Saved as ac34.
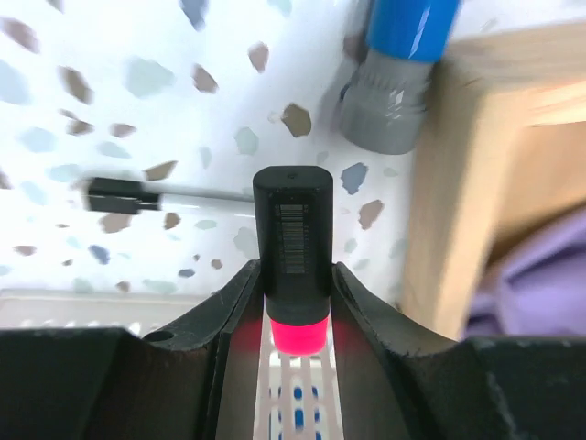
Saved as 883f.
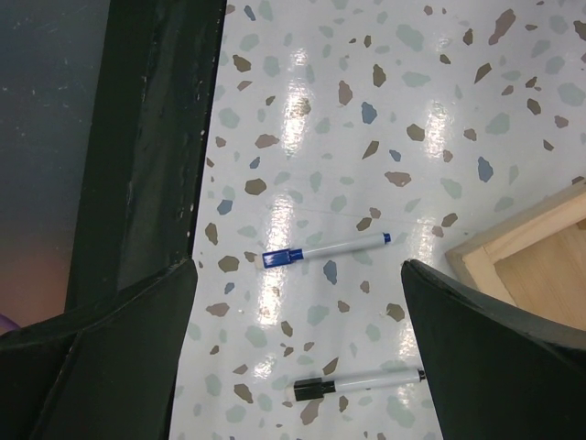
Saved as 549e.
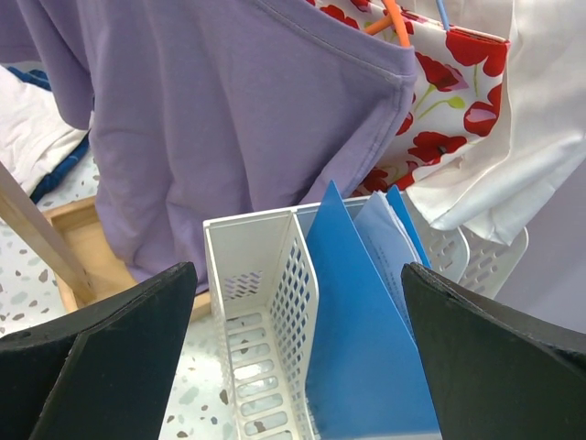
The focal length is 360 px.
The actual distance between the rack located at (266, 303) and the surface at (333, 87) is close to 13.8 inches.
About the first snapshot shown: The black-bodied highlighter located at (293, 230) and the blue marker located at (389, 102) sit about 2.3 inches from each other.
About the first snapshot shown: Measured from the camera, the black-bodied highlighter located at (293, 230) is 4.7 inches away.
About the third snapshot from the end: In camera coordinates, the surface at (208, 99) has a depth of 5.9 inches.
